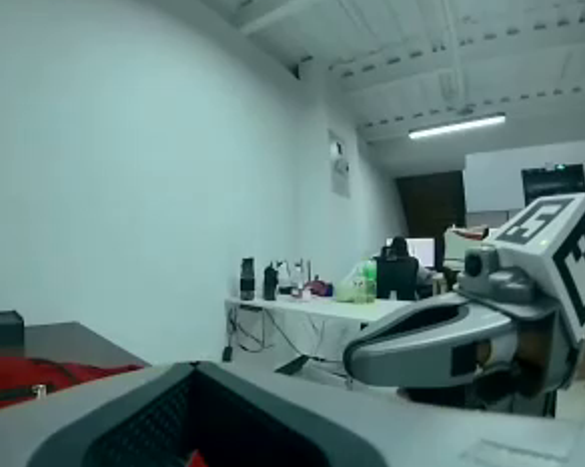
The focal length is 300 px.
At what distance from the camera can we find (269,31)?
2.40 meters

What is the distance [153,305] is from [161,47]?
1426mm

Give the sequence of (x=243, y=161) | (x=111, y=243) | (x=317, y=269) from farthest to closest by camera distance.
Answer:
(x=317, y=269)
(x=243, y=161)
(x=111, y=243)

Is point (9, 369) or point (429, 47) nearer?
point (9, 369)

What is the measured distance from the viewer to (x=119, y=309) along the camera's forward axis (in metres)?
1.17

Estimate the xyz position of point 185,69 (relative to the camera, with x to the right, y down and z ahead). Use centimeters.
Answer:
(-57.9, -98.7, 157.2)

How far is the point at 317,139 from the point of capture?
9.302 feet

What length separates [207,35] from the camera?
1.77 meters

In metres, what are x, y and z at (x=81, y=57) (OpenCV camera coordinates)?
(-0.874, -0.805, 0.983)

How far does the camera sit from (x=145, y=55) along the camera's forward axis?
1307 mm

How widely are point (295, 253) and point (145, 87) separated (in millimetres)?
1831

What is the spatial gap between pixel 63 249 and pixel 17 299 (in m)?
0.27

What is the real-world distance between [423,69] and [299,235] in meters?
2.16

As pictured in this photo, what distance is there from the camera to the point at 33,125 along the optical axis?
816mm

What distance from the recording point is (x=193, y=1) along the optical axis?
165.8 cm

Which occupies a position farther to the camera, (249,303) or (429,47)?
(429,47)

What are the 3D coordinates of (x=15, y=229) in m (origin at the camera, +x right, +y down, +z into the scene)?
(-0.963, -0.006, 0.767)

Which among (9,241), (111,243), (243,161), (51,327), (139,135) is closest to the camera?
(9,241)

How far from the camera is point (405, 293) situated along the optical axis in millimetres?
3300

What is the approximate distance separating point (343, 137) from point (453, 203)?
9.488ft

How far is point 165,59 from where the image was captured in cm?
143.2

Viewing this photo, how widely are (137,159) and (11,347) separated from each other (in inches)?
38.87

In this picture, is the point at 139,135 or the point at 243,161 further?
the point at 243,161
